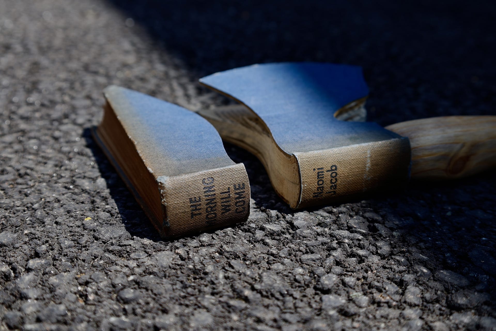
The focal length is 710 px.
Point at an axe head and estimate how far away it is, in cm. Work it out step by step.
Position in the image: (313, 129)
Edges: (217, 73), (402, 184)
Size in the image = sqrt((402 - 217)**2 + (184 - 73)**2) = 216 px
Real size ~ 14.8 cm
Depth = focal length * real size / size in the image = 710 * 14.8 / 216 = 48.6 cm
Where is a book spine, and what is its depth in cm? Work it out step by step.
Position in the image: (352, 170)
Edges: (300, 183), (409, 156)
Size in the image = sqrt((409 - 300)**2 + (183 - 156)**2) = 112 px
Real size ~ 7.3 cm
Depth = focal length * real size / size in the image = 710 * 7.3 / 112 = 46.3 cm
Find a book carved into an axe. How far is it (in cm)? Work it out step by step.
Position in the image: (171, 163)
Edges: (105, 95), (235, 223)
Size in the image = sqrt((235 - 105)**2 + (223 - 95)**2) = 182 px
Real size ~ 11.6 cm
Depth = focal length * real size / size in the image = 710 * 11.6 / 182 = 45.3 cm
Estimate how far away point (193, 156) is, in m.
0.452
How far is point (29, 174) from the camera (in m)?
0.507
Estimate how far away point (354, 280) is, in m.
0.418
